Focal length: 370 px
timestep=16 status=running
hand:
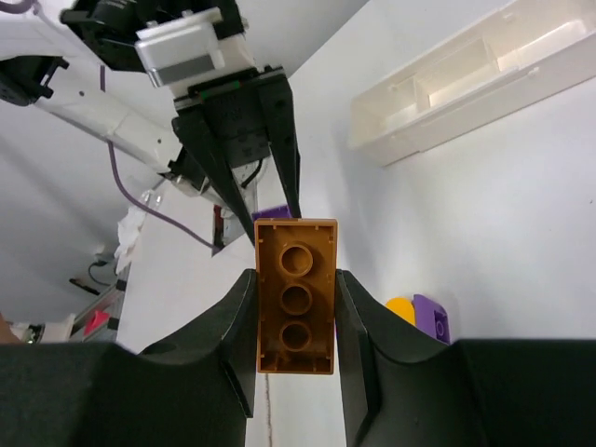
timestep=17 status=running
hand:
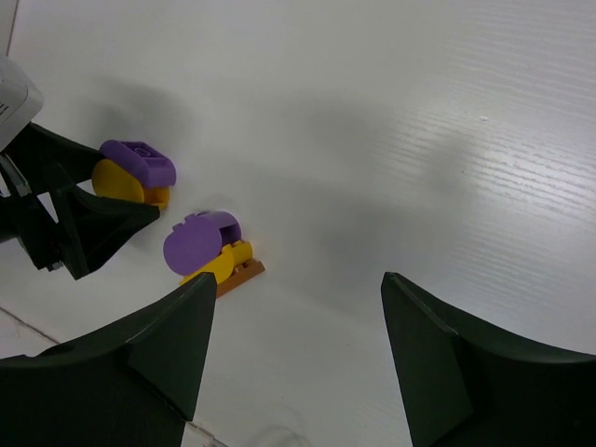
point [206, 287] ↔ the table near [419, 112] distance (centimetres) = 19.2
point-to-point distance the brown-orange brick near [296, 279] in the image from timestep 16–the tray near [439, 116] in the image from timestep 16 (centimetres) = 33.1
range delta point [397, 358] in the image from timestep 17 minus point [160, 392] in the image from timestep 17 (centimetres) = 3.8
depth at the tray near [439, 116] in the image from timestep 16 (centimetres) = 40.0
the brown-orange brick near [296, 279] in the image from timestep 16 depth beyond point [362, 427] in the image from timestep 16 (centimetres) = 5.8
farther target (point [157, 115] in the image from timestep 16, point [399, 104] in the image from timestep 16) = point [157, 115] in the image from timestep 16
